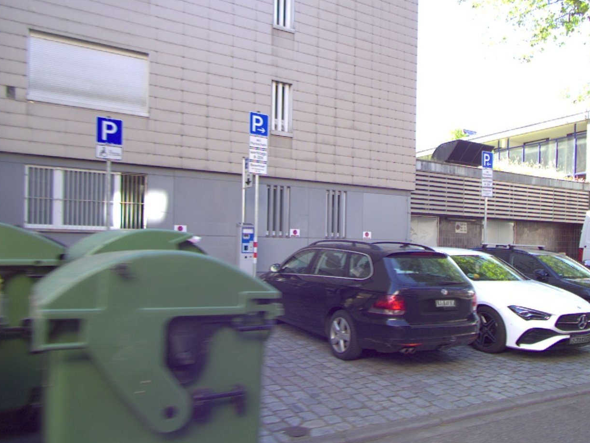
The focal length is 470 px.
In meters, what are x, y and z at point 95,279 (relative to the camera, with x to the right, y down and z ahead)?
(-0.78, 0.22, 1.90)

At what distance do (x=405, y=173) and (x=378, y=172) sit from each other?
1104 millimetres

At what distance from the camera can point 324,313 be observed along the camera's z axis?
6409 millimetres

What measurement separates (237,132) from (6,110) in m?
5.02

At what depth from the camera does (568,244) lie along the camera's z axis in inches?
804

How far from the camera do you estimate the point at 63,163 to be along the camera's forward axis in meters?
10.8

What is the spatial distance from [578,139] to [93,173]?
21314mm

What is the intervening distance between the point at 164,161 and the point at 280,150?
3128 mm

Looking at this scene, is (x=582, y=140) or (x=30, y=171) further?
(x=582, y=140)

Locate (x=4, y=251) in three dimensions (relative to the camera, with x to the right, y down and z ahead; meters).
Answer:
(-1.89, 0.19, 3.20)

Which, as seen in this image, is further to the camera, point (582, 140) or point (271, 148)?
point (582, 140)

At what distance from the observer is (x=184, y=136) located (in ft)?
38.9

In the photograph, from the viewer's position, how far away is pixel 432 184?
15.8 meters

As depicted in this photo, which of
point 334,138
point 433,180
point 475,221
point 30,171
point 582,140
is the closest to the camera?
point 30,171

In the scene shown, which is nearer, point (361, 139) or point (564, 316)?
point (564, 316)

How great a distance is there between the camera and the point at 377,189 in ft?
48.1

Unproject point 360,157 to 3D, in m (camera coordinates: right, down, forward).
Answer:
(2.00, -1.84, 14.29)

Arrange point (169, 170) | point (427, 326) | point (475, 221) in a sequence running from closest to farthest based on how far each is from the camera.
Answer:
point (427, 326), point (169, 170), point (475, 221)

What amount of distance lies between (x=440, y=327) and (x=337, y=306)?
1.45 m

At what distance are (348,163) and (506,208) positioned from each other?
7314mm

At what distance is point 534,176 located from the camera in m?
18.1

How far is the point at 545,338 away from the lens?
6.13 metres

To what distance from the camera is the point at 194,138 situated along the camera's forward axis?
12024 mm
